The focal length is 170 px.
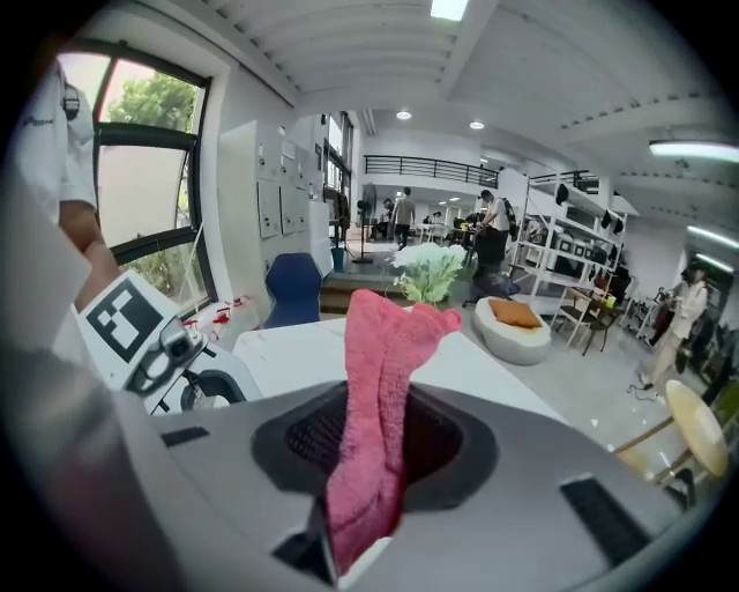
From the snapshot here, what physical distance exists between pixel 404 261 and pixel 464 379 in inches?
12.88

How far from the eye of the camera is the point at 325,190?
9.631 feet

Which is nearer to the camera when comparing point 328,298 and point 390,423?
point 390,423

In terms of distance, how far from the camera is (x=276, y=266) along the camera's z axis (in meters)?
1.259

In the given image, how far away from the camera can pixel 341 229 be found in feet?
10.732

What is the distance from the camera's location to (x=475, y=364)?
0.421 metres

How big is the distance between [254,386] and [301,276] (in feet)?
4.083

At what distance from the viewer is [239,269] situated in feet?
4.067

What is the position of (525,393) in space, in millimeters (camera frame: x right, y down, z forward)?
(370, 249, 314)

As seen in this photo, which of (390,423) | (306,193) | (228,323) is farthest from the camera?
(306,193)

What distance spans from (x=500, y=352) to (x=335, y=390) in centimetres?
185.7

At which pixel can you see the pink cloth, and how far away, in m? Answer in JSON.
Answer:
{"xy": [377, 404], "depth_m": 0.088}

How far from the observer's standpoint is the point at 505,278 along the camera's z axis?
73.76 inches

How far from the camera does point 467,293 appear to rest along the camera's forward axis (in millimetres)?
2569

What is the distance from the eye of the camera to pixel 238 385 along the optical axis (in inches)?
5.37

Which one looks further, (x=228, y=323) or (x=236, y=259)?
(x=236, y=259)

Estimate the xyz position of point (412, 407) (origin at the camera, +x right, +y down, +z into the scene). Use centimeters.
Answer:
(2.0, 6.2, 8.4)

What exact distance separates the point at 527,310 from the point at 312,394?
2.381 meters
